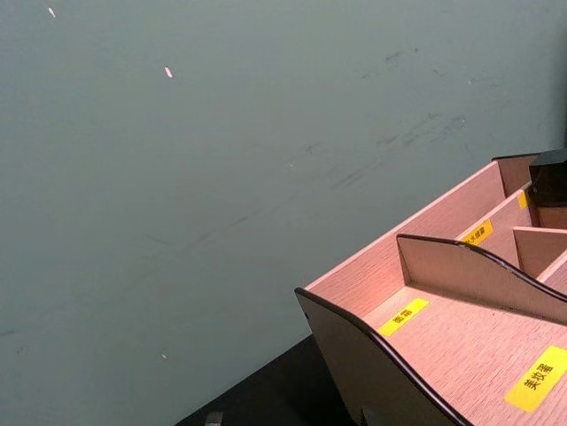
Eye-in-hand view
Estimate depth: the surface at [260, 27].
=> Roughly 37 centimeters from the viewpoint.
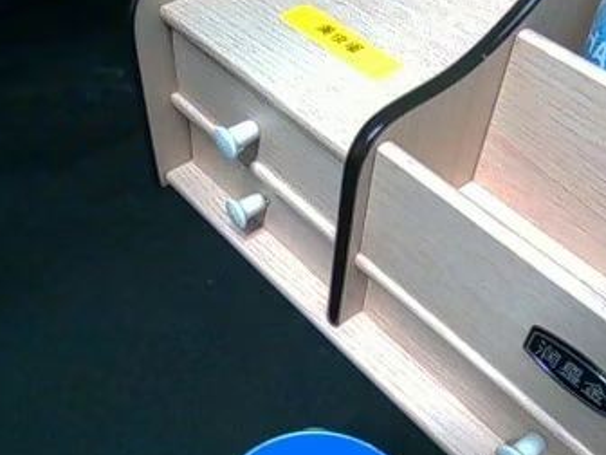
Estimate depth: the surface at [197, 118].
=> Roughly 28 centimeters from the viewpoint.
